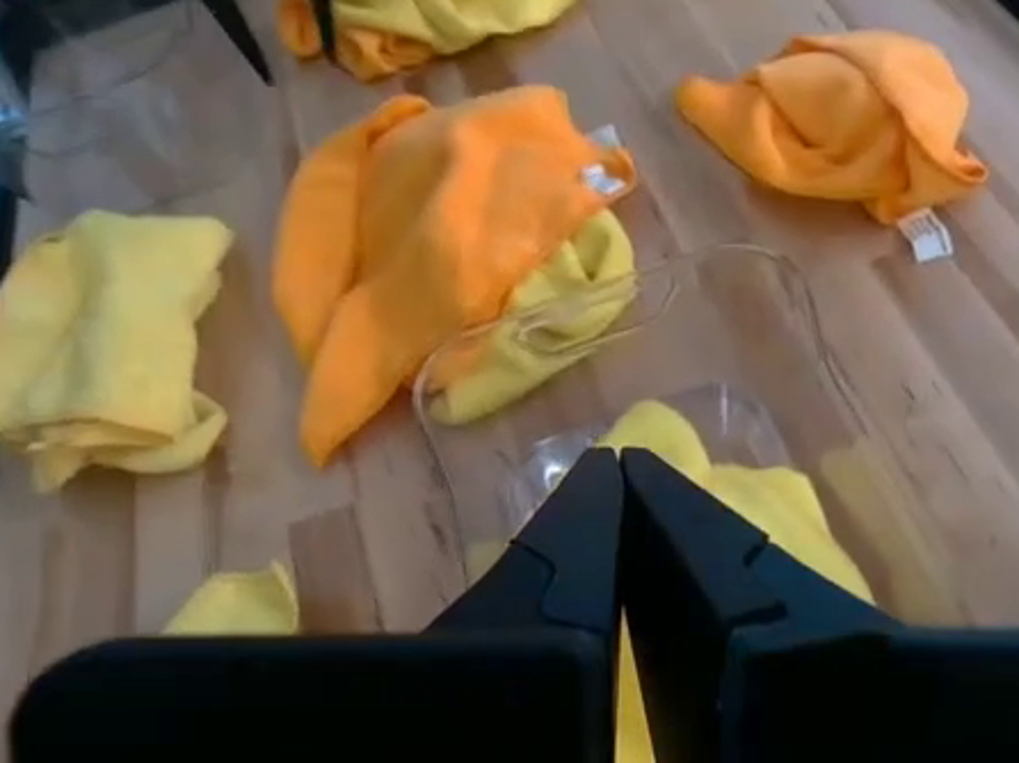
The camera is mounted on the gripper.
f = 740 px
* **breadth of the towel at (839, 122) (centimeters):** 13
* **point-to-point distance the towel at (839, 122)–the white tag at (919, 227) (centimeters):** 8
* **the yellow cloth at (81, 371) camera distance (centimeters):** 40
